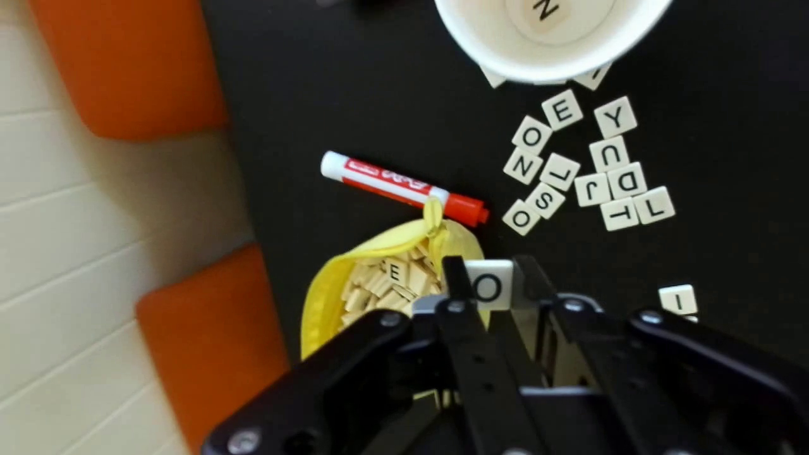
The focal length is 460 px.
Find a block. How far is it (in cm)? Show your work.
Pixel: (616, 119)
Edge pixels: (609, 103), (621, 133)
Apparent span = √((621 - 609)² + (133 - 103)²) = 32 px
Actual span ≈ 1.9 cm
Distance from the camera = focal length · actual span / apparent span = 460 · 1.9 / 32 = 27.3 cm
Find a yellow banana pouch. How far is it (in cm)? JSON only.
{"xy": [433, 236], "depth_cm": 28.3}
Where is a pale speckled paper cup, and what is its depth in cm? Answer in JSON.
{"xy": [546, 54], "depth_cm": 19.7}
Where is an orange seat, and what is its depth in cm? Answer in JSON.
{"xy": [127, 45], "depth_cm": 44.5}
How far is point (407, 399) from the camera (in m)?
0.124
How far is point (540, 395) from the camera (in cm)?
9.4
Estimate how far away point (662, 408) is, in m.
0.079
